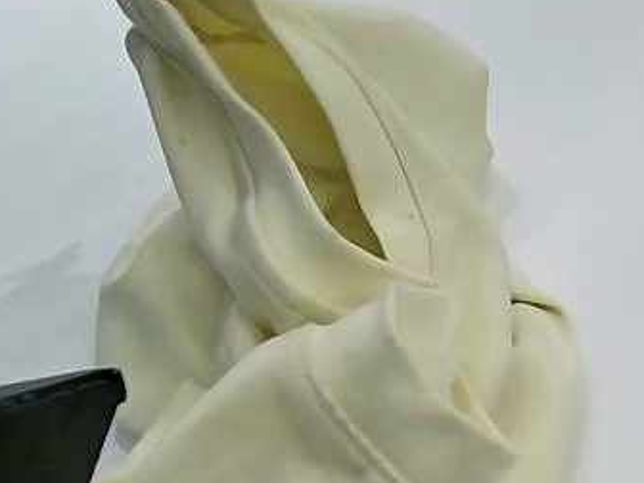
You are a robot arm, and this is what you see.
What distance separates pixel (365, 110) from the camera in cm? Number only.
15.8
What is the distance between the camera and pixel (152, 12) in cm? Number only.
15.7
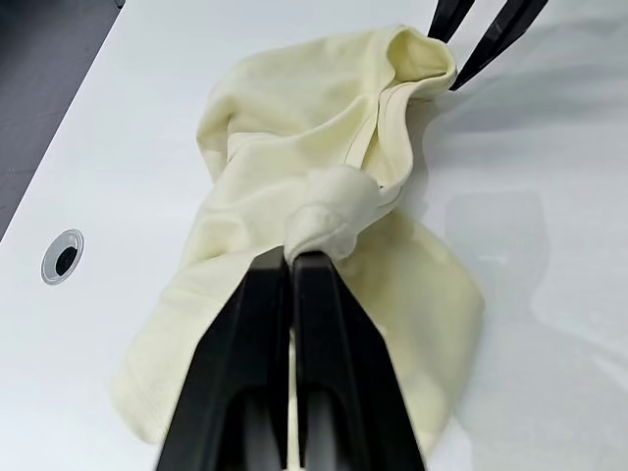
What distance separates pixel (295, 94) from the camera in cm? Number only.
21.0
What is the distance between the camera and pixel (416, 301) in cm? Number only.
15.9
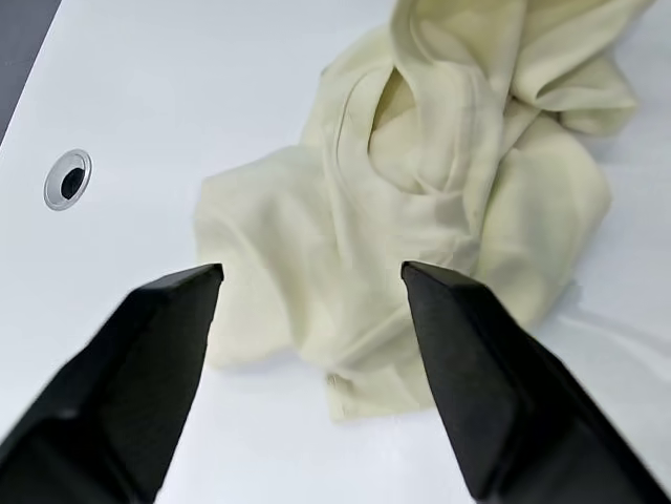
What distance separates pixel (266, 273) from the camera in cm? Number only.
16.3
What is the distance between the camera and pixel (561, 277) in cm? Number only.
14.2
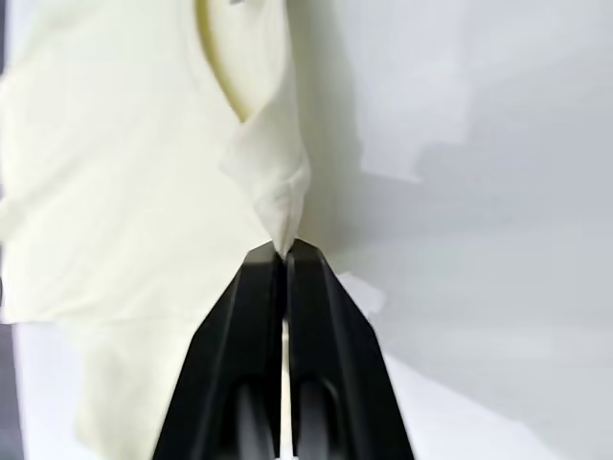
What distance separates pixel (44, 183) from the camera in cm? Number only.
25.6
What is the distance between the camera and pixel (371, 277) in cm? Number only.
9.7
